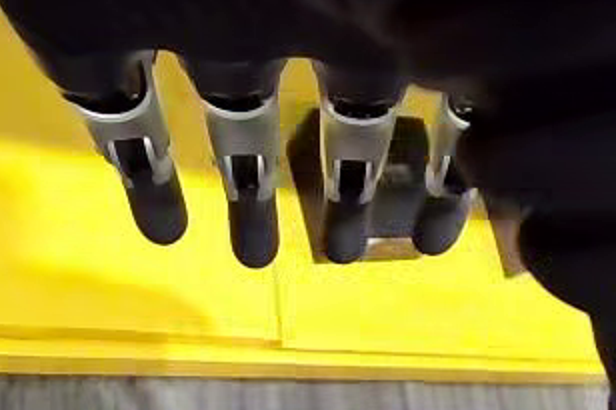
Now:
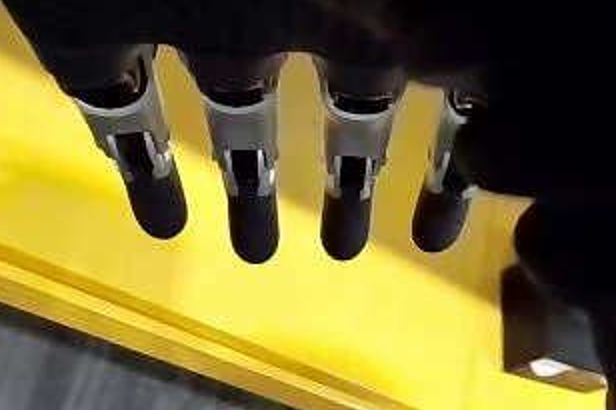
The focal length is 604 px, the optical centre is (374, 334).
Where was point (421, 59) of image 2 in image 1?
on the gripper
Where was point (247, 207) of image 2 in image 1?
on the gripper
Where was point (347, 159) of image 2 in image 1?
on the gripper
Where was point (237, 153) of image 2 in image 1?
on the gripper
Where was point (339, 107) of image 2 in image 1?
on the gripper
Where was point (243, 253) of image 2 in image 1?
on the gripper
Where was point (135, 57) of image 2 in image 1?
on the gripper
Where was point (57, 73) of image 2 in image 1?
on the gripper
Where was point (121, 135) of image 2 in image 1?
on the gripper
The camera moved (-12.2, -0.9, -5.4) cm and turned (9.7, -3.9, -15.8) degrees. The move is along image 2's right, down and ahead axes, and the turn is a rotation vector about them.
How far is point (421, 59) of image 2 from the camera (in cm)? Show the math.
Same point in image 1: it moves with the camera, so can't triangulate
Depth: about 6.4 cm
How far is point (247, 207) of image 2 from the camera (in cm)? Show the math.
Same point in image 1: it moves with the camera, so can't triangulate
Depth: about 17.9 cm
